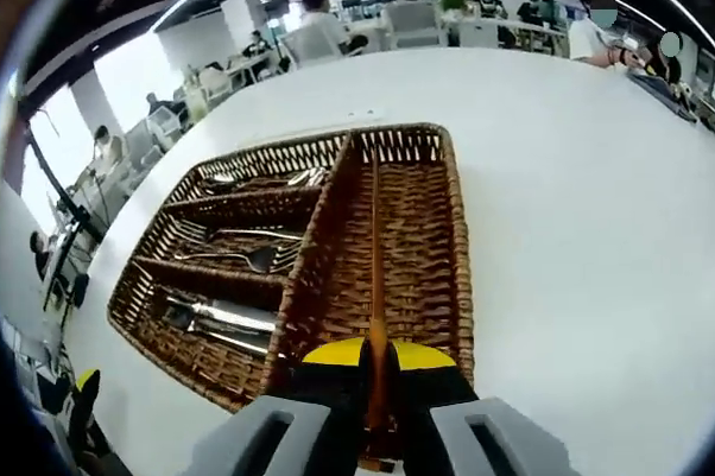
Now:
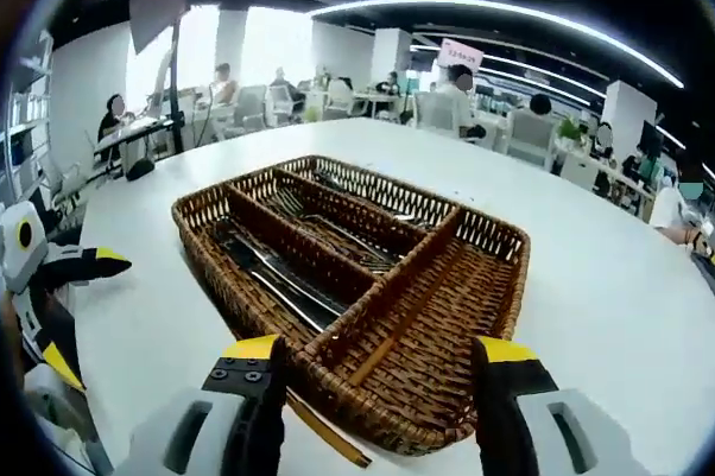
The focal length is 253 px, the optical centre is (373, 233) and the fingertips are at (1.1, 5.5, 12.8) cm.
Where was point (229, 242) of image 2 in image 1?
[167, 310]
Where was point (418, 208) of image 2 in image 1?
[311, 157]
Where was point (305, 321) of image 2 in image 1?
[259, 353]
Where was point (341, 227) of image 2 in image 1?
[246, 226]
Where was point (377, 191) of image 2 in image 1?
[264, 164]
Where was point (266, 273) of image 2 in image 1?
[205, 324]
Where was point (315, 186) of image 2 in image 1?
[202, 202]
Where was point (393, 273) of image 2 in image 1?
[299, 259]
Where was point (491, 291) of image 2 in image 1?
[430, 208]
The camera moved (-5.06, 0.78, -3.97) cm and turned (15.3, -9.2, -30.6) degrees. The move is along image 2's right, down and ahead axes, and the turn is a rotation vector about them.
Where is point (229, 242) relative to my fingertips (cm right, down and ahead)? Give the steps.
Match in image 1: (167, 310)
Lens distortion: too large to triangulate
Depth by eye ≈ 25.3 cm
Right of the camera ≈ -16.3 cm
Down from the camera ≈ 1.0 cm
Offset = (right, down, depth) - fingertips = (-16.3, 1.0, 25.3) - (1.1, 5.5, 12.8) = (-17.4, -4.5, 12.5) cm
Would the fingertips close on that exact spot? no
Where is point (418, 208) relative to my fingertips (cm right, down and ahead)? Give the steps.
Match in image 1: (311, 157)
Lens distortion: small
Without the rotation = (311, 157) rotated by (-15.3, 9.2, 30.6) degrees = (380, 215)
Disparity in x = 380 - 418 = -38 px
Pixels from centre = 380 - 373 = 7 px
Depth = (focal length * move right - pixels from centre * move ahead) / disparity = (253 * (-5.06) - 7 * (-3.97)) / (-38) = (-1280.18 - (-27.79)) / (-38) = -1252.39 / (-38) = 33.0 cm
Right of the camera ≈ 5.9 cm
Down from the camera ≈ -3.4 cm
Offset = (right, down, depth) - fingertips = (5.9, -3.4, 33.0) - (1.1, 5.5, 12.8) = (4.8, -8.9, 20.2) cm
Would the fingertips close on that exact spot? no
